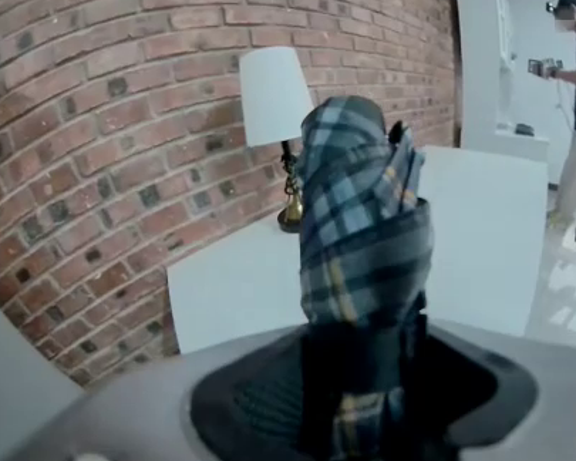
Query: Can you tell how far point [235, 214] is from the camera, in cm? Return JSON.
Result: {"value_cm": 57.0}
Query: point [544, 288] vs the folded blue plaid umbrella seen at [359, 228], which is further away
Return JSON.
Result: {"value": "point [544, 288]"}
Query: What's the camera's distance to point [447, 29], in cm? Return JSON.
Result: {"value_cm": 71.6}
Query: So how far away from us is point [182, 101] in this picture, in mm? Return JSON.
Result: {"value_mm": 419}
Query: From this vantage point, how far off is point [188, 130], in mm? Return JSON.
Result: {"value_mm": 448}
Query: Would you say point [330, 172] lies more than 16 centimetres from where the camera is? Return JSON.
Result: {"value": false}
